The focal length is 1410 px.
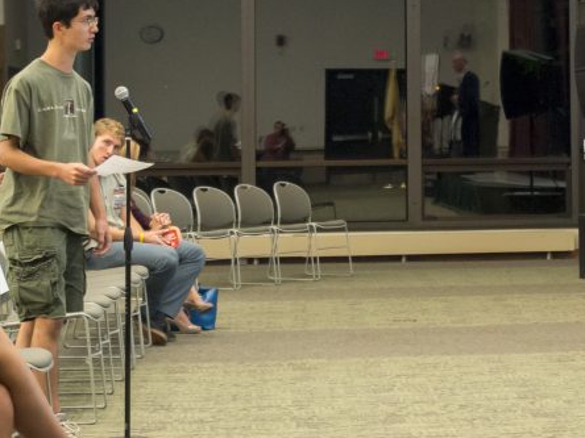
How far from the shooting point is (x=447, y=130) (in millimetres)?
10689

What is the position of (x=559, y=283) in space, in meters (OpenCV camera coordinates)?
(1.69, 0.41, 8.91)

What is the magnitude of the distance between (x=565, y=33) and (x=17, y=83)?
22.6 ft

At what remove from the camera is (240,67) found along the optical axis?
10.7 metres

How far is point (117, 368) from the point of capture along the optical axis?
240 inches

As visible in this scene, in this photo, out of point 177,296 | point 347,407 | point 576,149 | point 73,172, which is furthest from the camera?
point 576,149

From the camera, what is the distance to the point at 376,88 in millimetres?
10817

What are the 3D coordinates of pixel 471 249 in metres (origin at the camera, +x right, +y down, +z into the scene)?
(1.34, 0.23, 10.58)

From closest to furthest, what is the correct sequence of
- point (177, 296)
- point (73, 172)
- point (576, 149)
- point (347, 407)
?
point (73, 172)
point (347, 407)
point (177, 296)
point (576, 149)

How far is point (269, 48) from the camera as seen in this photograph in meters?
10.9

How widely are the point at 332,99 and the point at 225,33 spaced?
3.22 ft

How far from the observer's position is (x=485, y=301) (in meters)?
8.02

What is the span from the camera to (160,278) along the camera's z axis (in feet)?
21.9

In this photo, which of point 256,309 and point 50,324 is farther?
point 256,309

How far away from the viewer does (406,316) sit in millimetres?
7496

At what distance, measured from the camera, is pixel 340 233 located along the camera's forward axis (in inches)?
419

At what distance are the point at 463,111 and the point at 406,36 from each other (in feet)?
2.35

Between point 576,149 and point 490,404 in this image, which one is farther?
point 576,149

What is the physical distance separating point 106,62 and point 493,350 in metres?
5.51

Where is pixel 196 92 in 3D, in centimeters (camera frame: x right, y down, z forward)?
(-73, -97, 1096)

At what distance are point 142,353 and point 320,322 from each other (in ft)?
4.06

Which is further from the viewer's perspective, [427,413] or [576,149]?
[576,149]

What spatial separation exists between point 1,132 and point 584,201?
22.8ft
